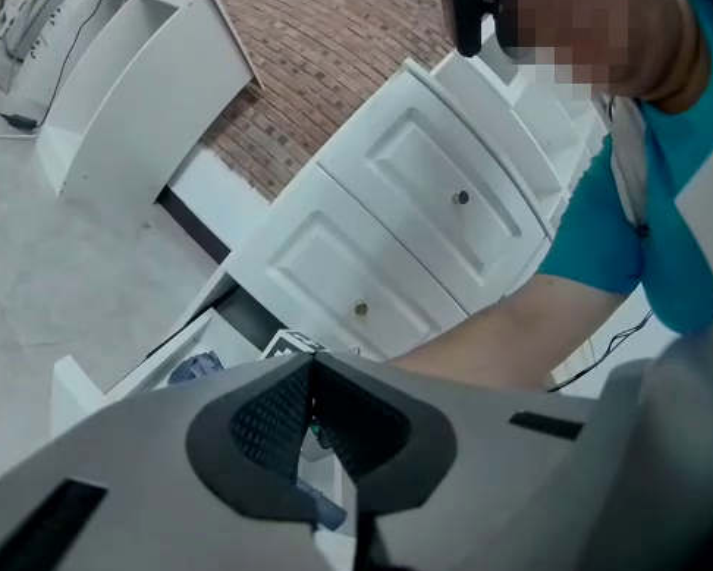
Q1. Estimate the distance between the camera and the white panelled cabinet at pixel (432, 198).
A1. about 31.8 cm

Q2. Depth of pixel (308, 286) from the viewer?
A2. about 32.6 cm

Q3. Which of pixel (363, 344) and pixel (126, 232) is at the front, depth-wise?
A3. pixel (363, 344)

